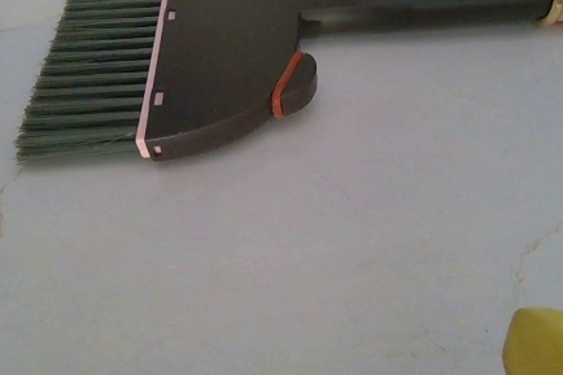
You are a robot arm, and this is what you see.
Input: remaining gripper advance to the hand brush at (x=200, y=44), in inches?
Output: Projected onto the approach axis, the distance from the fingertips to the hand brush at (x=200, y=44) comes to 5.8 in.
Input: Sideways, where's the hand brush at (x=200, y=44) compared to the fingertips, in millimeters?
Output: The TCP must translate sideways to align with the hand brush at (x=200, y=44), by 19 mm to the left.
